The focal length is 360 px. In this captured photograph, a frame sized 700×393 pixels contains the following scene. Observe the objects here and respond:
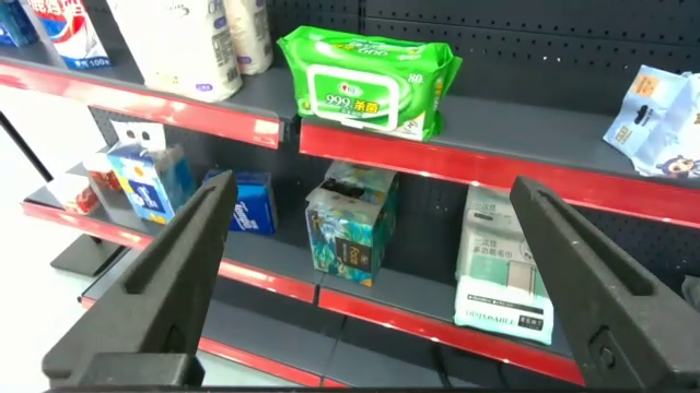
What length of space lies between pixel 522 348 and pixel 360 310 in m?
0.33

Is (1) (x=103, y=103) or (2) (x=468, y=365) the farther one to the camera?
(2) (x=468, y=365)

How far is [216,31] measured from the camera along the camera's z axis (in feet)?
1.72

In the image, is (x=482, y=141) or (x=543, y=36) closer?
(x=482, y=141)

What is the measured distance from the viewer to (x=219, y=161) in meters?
1.17

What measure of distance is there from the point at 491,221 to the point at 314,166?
49.8cm

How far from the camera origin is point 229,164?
1.15m

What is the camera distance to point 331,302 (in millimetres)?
833

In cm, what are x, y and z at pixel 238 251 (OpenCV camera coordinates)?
(-29.0, 13.4, 95.7)

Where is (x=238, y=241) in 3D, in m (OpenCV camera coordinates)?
(-0.299, 0.111, 0.990)

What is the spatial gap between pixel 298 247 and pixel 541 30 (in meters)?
0.71

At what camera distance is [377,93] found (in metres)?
0.43

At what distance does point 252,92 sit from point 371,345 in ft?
2.63

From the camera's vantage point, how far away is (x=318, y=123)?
0.51 m

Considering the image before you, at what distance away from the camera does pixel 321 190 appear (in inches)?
29.21

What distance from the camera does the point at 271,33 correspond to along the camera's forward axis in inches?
31.14

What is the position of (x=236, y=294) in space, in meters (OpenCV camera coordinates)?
(-0.377, 0.316, 1.219)

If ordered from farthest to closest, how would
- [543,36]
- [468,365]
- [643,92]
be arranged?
[468,365]
[543,36]
[643,92]

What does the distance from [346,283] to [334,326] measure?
38.1cm

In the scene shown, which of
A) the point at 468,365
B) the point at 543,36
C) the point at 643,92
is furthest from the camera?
the point at 468,365

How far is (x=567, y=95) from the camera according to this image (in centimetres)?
54.2

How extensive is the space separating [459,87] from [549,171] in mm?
220
